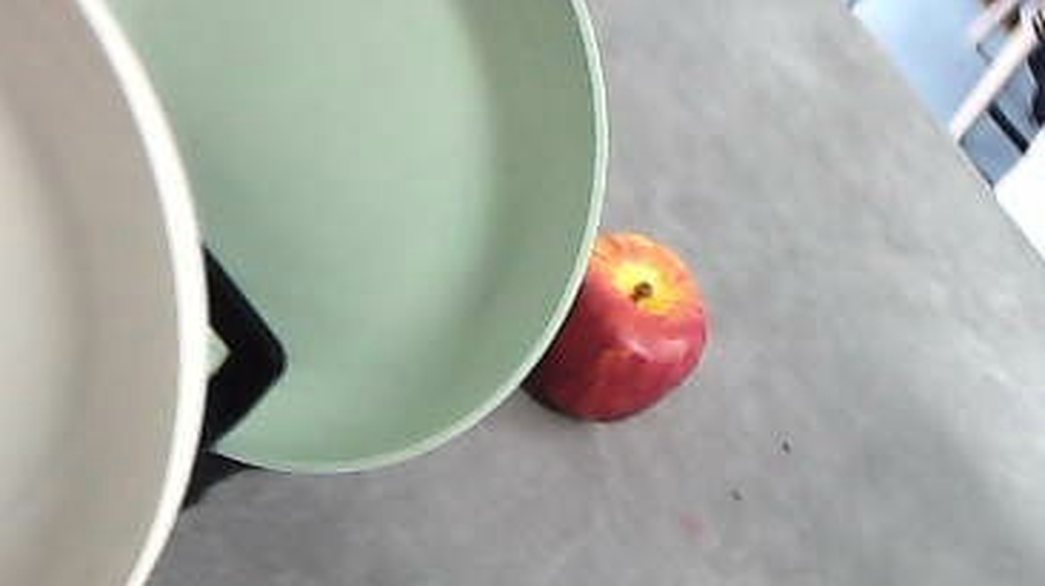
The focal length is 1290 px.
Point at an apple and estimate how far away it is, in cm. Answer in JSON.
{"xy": [629, 341], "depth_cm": 49.1}
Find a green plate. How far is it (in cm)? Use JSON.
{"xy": [349, 10], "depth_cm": 37.5}
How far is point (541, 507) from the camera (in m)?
0.503
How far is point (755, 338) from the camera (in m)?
0.635
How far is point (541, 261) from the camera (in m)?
0.365
